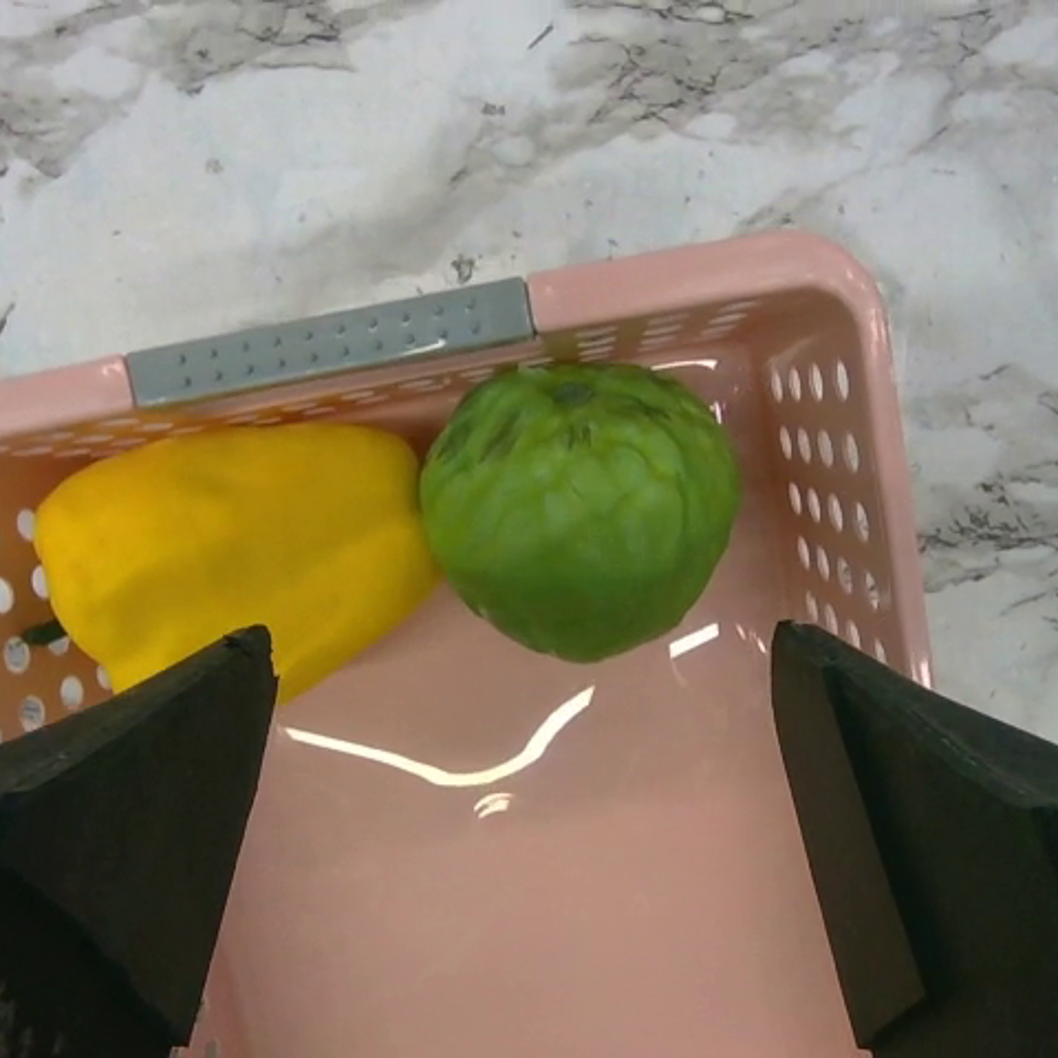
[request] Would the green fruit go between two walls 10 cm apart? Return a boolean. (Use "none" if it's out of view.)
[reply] True
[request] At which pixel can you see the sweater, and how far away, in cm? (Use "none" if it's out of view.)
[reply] none
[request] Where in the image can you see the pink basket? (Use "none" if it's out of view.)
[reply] (x=851, y=419)
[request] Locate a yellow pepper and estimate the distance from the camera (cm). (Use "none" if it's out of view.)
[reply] (x=223, y=541), 19.0 cm
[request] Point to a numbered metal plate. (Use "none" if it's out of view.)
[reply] none
